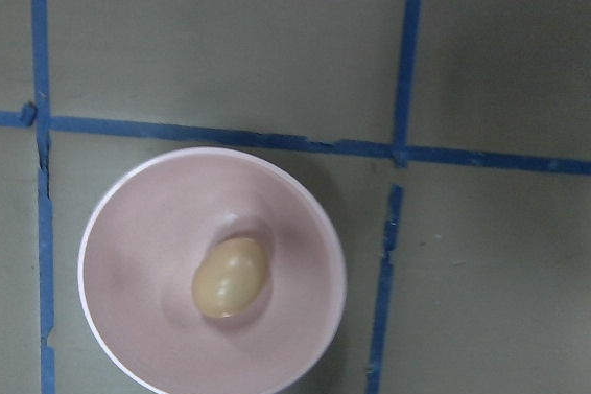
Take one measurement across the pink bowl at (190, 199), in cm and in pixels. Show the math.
Actual size ≈ 14.9 cm
Opposite edges: (77, 276), (345, 276)
Size in pixels = 345 - 77 = 268 px
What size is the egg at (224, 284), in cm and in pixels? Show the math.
Actual size ≈ 5.7 cm
Opposite edges: (203, 314), (257, 242)
Size in pixels = √((257 - 203)² + (314 - 242)²) = 90 px
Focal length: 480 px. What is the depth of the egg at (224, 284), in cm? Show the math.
Depth = focal length × actual size / size in pixels = 480 × 5.7 / 90 = 30.4 cm
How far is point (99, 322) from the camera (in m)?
0.28
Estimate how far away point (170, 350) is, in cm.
31.5
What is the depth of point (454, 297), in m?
0.34
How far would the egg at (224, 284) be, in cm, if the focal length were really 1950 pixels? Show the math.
Depth = focal length × actual size / size in pixels = 1950 × 5.7 / 90 = 123.5 cm
